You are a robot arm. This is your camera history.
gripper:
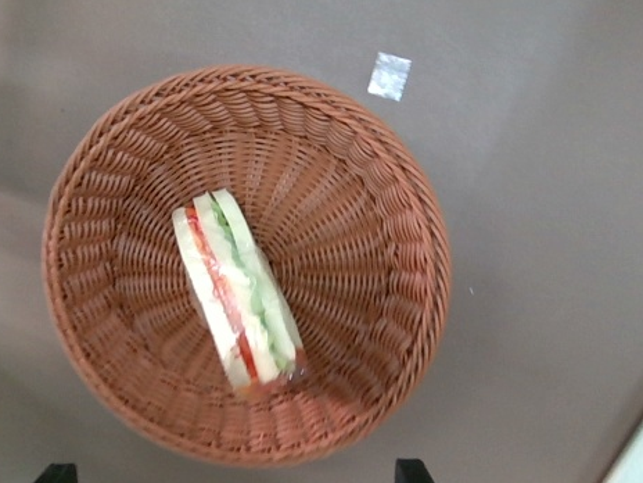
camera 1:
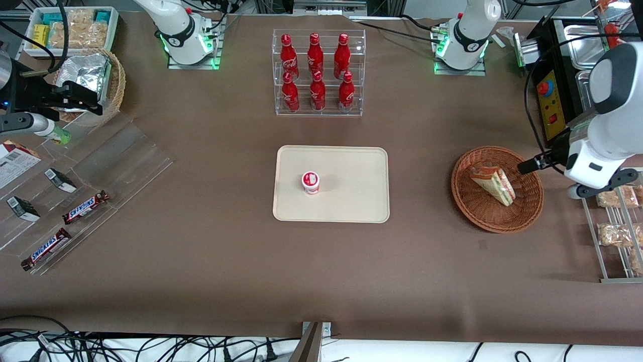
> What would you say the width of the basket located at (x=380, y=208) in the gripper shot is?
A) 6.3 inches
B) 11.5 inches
B
